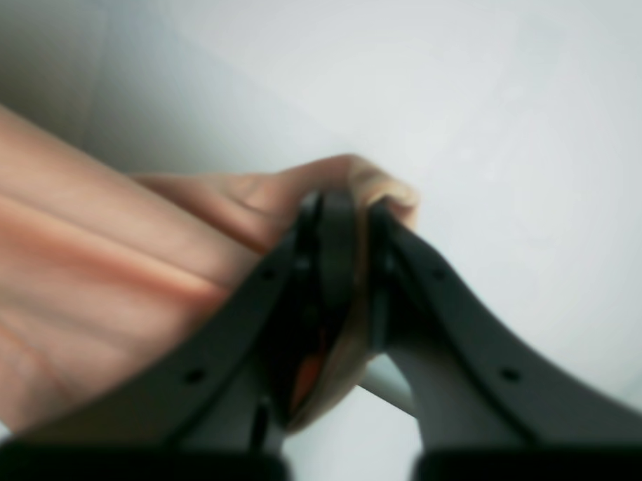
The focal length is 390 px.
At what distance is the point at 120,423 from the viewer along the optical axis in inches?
2.02

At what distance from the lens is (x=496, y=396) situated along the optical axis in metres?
0.053

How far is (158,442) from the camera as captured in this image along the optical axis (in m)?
0.048

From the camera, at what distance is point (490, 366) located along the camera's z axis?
0.191 feet

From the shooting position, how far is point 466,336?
0.065 metres

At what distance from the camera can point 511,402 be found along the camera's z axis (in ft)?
0.168

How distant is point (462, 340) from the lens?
64 millimetres

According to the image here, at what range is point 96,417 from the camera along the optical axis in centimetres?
5.3

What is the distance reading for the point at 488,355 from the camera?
0.199ft
